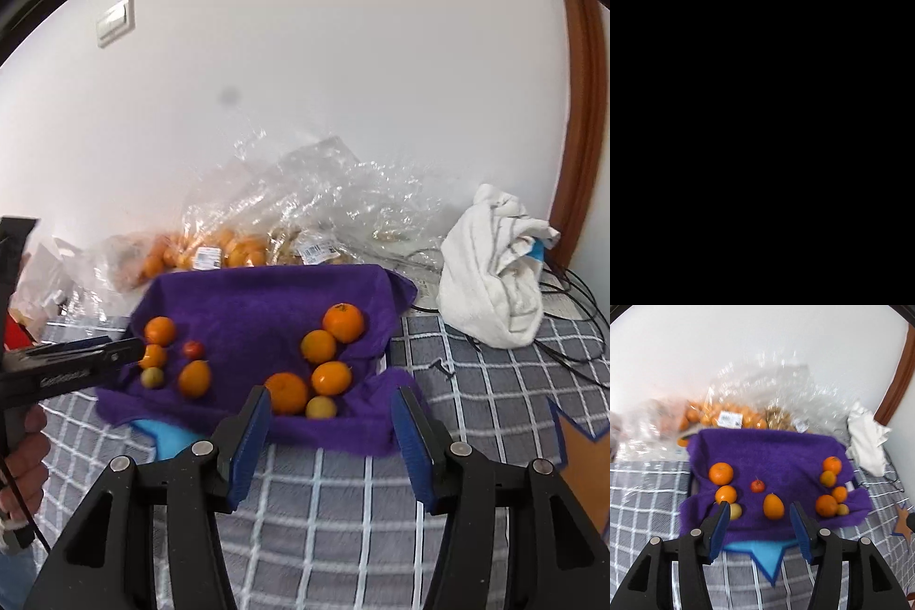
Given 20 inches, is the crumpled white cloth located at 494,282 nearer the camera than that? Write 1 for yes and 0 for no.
1
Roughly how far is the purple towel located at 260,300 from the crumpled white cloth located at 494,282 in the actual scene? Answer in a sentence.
The real-world distance between the purple towel located at 260,300 and the crumpled white cloth located at 494,282 is approximately 11.1 inches.
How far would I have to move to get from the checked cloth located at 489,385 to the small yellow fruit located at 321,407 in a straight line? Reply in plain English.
Straight-line distance, the checked cloth located at 489,385 to the small yellow fruit located at 321,407: 6.8 inches.
